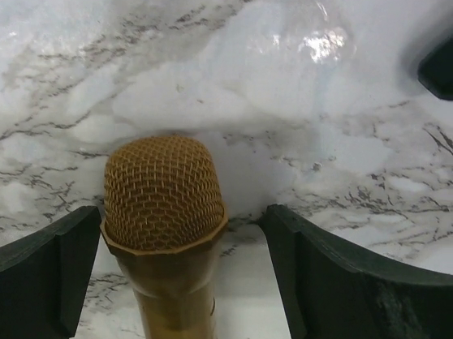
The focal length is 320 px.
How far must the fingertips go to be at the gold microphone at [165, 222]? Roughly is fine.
3 centimeters
